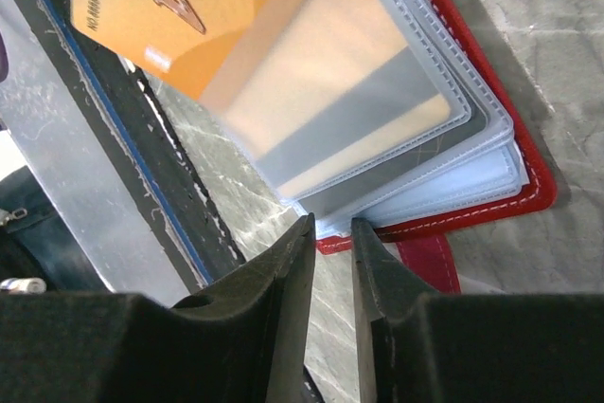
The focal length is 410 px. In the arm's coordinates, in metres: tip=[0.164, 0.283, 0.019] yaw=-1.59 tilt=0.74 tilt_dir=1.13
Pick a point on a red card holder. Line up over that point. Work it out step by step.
Red card holder: pixel (537, 194)
Where the gripper would land: (332, 225)
Gap right in the picture ≈ 0.061 m
Gap up in the picture ≈ 0.040 m
Picture right, in the arm's axes = (cos(yaw), sin(yaw)) = (cos(-1.59), sin(-1.59)) = (-0.019, -1.000)
Picture up, in the arm's axes = (-sin(yaw), cos(yaw)) = (1.000, -0.019)
Move = gap right × picture right + gap up × picture up = 0.061 × (-0.019, -1.000) + 0.040 × (1.000, -0.019) = (0.039, -0.062) m
Target = tip + move = (0.164, 0.283) + (0.039, -0.062) = (0.203, 0.221) m
Length of the move = √(0.039² + (-0.062)²) = 0.073 m
Lined up to begin with (within 0.02 m)? 0.073 ≥ 0.02, so no
